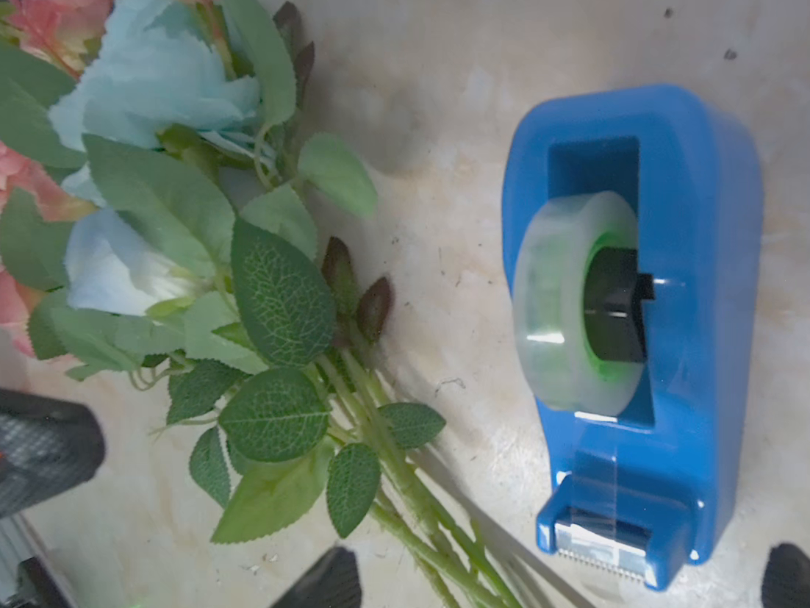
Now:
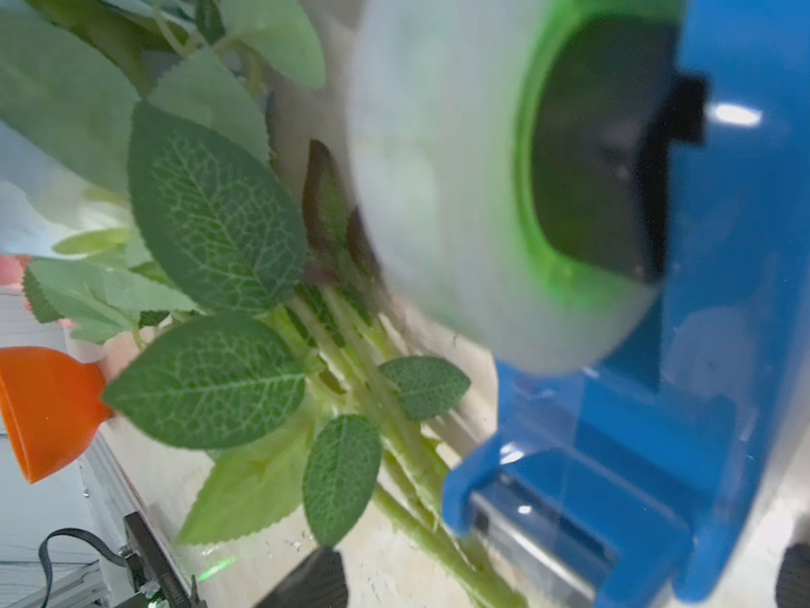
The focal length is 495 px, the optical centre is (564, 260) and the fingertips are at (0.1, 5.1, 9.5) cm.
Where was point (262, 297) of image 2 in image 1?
[304, 355]
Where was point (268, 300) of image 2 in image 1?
[307, 357]
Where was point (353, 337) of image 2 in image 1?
[361, 386]
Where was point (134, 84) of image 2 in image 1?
[229, 202]
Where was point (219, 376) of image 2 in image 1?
[277, 410]
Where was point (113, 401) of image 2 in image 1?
[221, 423]
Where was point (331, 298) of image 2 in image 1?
[347, 357]
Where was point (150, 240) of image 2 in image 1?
[243, 315]
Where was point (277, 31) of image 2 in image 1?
[338, 177]
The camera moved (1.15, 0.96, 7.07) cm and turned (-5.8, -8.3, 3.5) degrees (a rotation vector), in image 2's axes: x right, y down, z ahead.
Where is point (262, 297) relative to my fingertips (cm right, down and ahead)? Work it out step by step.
Match in image 1: (304, 355)
Lens distortion: small
With the camera's turn undone = (304, 355) rotated by (5.8, 8.3, -3.5) degrees = (397, 312)
Parallax in x = 397 - 262 = 135 px
Pixels from centre = 397 - 564 = -167 px
Depth = (focal length · move right - pixels from centre · move ahead) / parallax = (495 · 1.15 - (-167) · 7.07) / 135 = (569.25 - (-1180.69)) / 135 = 1749.94 / 135 = 13.0 cm
Right of the camera = (x - centre x) · depth / focal length = (262 - 564) · 13.0 / 495 = -7.9 cm
Down from the camera = (y - centre y) · depth / focal length = (297 - 260) · 13.0 / 495 = 1.0 cm
From the fingertips = (right, down, depth) - fingertips = (-7.9, 1.0, 13.0) - (0.1, 5.1, 9.5) = (-8.0, -4.1, 3.5) cm
Between the fingers? no
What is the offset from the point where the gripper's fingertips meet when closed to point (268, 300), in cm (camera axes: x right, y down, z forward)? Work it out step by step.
Match in image 1: (307, 357)
Lens distortion: small
With the camera's turn undone = (307, 357) rotated by (5.8, 8.3, -3.5) degrees = (400, 314)
Parallax in x = 400 - 268 = 132 px
Pixels from centre = 400 - 564 = -164 px
Depth = (focal length · move right - pixels from centre · move ahead) / parallax = (495 · 1.15 - (-164) · 7.07) / 132 = (569.25 - (-1159.48)) / 132 = 1728.73 / 132 = 13.1 cm
Right of the camera = (x - centre x) · depth / focal length = (268 - 564) · 13.1 / 495 = -7.8 cm
Down from the camera = (y - centre y) · depth / focal length = (300 - 260) · 13.1 / 495 = 1.1 cm
From the fingertips = (right, down, depth) - fingertips = (-7.8, 1.1, 13.1) - (0.1, 5.1, 9.5) = (-7.9, -4.0, 3.6) cm
Between the fingers? no
